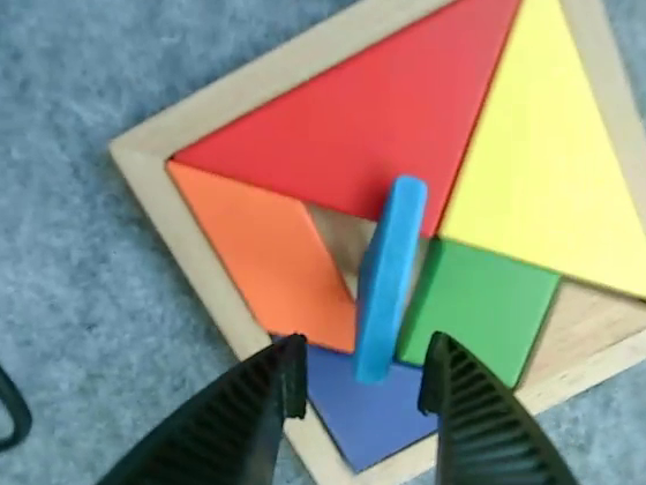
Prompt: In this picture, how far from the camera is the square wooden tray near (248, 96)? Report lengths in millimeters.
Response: 128

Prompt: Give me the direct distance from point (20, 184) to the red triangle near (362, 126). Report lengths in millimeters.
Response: 88

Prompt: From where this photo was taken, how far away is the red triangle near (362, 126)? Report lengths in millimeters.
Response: 128

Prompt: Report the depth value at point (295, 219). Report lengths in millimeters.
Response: 134

